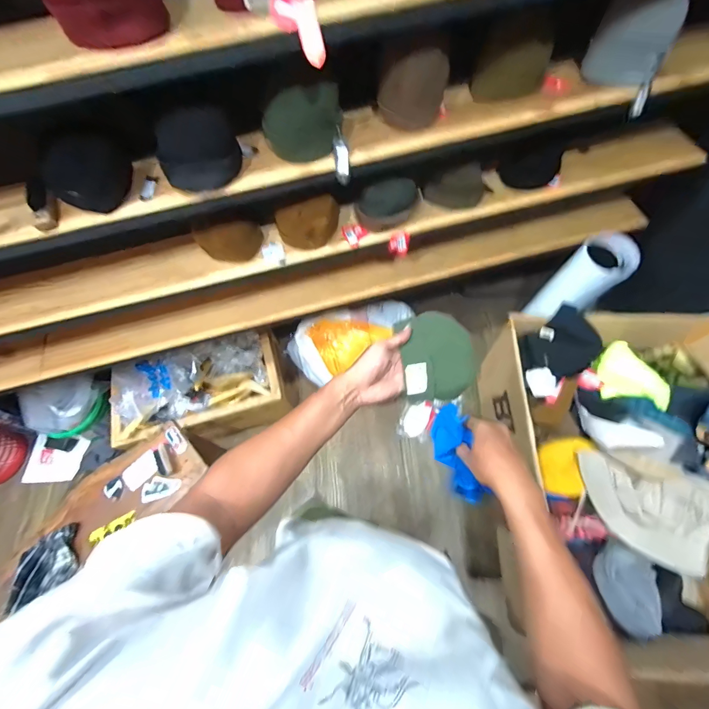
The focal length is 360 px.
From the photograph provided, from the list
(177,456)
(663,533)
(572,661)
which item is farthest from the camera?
(177,456)

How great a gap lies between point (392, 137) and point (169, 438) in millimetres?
1025

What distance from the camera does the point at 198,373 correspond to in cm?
142.2

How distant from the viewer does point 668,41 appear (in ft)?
2.216

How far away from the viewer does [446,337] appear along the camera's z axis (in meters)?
0.542

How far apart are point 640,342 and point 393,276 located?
0.701 m

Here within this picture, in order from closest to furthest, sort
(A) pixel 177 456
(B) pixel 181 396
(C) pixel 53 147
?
(C) pixel 53 147
(A) pixel 177 456
(B) pixel 181 396

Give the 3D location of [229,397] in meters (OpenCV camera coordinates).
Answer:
(-0.509, 0.177, 1.467)

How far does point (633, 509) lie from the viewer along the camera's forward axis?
0.759 meters

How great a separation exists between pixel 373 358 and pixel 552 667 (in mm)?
388

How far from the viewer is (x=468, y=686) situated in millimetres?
278

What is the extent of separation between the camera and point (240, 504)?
0.425 m

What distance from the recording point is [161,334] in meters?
1.149

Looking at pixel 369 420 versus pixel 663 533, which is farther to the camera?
pixel 369 420

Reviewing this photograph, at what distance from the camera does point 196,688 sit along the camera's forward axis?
0.226m

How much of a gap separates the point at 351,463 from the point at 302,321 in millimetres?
639

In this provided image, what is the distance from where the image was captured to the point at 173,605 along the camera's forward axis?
0.277 m

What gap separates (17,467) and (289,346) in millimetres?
1306

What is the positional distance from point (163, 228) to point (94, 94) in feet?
1.547

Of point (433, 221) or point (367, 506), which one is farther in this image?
point (367, 506)

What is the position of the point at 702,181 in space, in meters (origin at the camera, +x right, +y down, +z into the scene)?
(1.004, -0.499, 1.029)

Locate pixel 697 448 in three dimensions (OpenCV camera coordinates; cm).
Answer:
(77.1, 21.2, 78.9)

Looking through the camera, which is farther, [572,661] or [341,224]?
[341,224]
